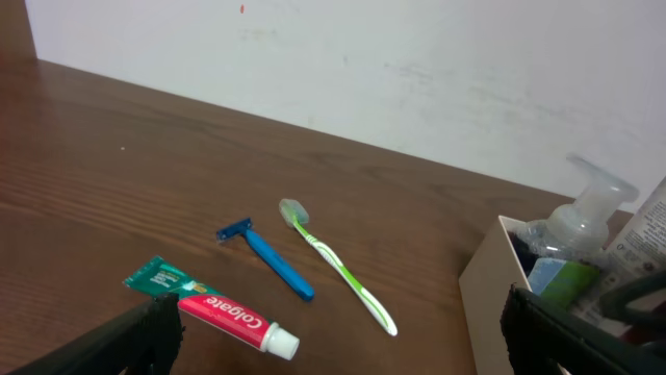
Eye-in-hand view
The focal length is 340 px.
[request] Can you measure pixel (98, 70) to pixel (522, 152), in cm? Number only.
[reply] 78.1
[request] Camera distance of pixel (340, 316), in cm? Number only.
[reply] 29.6
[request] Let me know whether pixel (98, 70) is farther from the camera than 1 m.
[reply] no
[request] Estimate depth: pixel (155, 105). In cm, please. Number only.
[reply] 55.4
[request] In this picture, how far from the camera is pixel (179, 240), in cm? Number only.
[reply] 32.4
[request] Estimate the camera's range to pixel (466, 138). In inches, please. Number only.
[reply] 23.8
